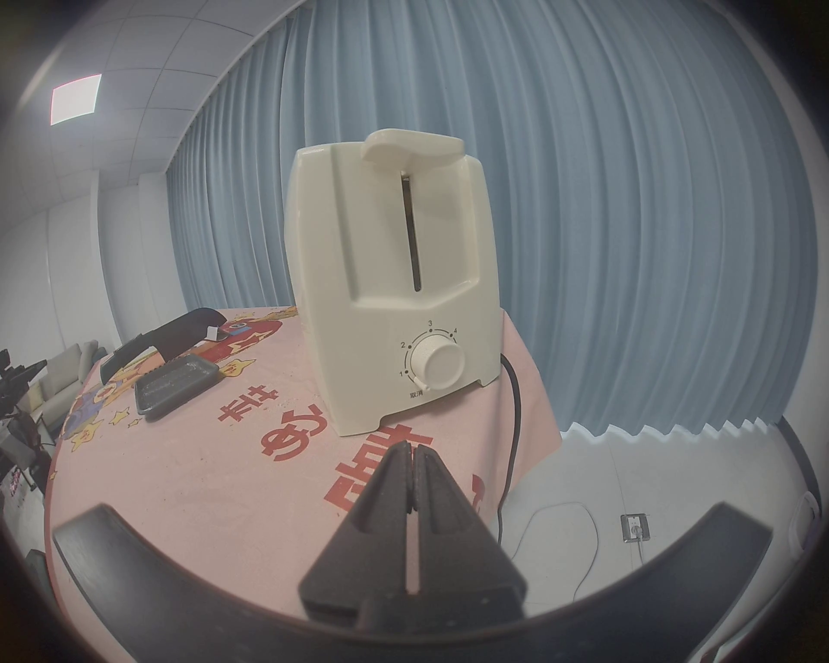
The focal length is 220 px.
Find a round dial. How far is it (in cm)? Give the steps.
Pixel: (429, 359)
Edge pixels: (421, 387), (450, 338)
Apparent size = √((450 - 421)² + (387 - 338)²) = 57 px
True size ≈ 3.1 cm
Depth = focal length · true size / apparent size = 220 · 3.1 / 57 = 12.0 cm
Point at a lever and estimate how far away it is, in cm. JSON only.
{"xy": [412, 148], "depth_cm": 9.4}
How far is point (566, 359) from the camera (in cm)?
84.3
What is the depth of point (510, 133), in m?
0.631
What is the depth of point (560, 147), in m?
0.577
